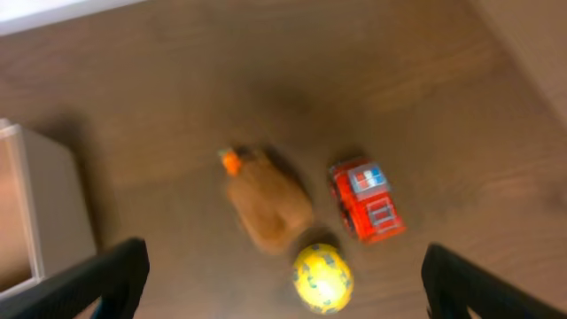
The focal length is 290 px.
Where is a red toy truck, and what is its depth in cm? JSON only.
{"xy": [359, 182], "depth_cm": 33.2}
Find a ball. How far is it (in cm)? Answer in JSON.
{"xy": [322, 271], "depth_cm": 30.8}
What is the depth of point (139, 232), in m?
0.38
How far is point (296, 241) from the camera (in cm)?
37.8
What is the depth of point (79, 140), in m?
0.42
